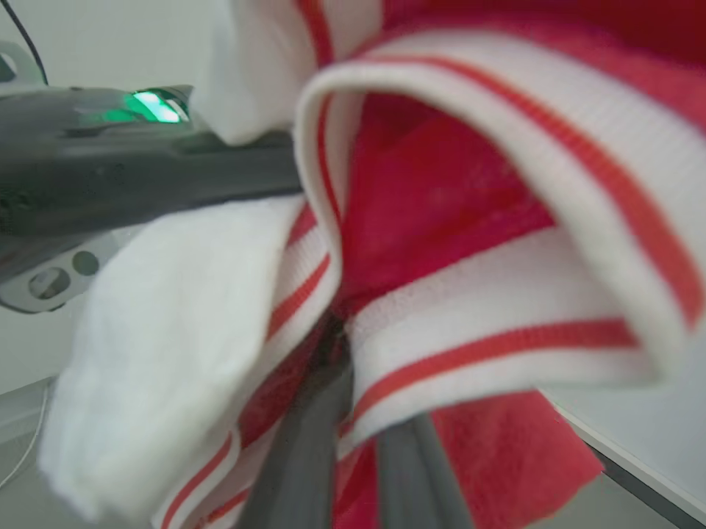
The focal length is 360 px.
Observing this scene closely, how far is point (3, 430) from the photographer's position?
57.0 centimetres

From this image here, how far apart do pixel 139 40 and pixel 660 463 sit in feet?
3.470

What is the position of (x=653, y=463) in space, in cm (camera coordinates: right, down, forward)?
(48.2, 31.9, 52.0)

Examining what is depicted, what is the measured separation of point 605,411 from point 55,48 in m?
1.035

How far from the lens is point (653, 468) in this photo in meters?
0.519

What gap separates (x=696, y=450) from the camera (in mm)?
461

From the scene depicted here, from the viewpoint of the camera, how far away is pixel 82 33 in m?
0.543

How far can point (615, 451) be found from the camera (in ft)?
1.840

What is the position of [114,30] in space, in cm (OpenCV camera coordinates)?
(-36.4, -35.6, 55.9)

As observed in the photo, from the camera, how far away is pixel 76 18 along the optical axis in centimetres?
53.4

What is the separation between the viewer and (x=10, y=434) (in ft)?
1.887

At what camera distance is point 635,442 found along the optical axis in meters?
0.540

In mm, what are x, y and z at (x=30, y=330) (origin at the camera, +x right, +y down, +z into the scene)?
(-513, 104, 555)

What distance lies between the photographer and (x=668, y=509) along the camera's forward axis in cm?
50.5
